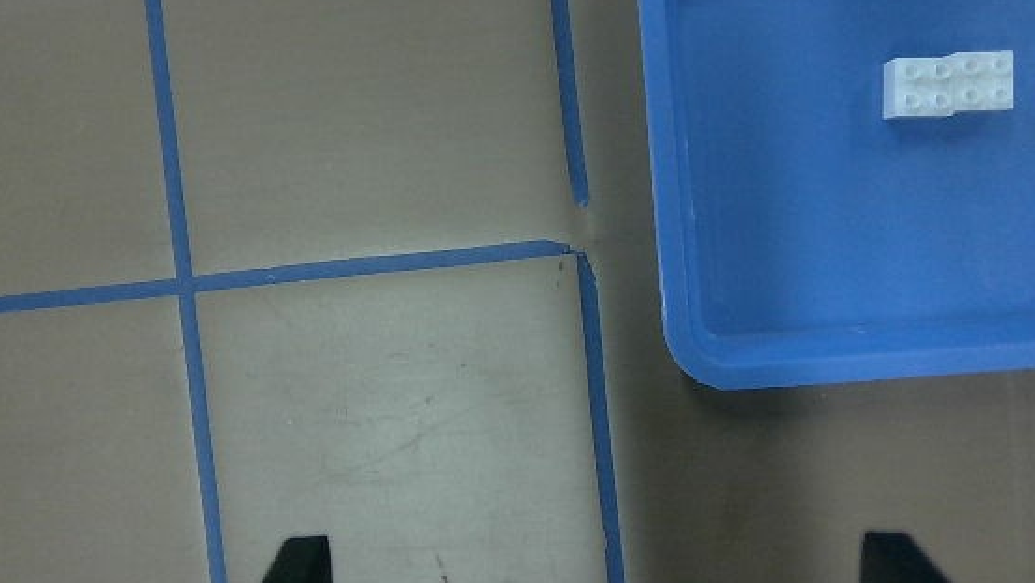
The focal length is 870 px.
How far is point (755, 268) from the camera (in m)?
0.504
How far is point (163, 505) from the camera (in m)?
0.527
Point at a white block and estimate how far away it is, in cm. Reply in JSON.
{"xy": [963, 81], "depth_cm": 47.5}
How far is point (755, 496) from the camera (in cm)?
51.0
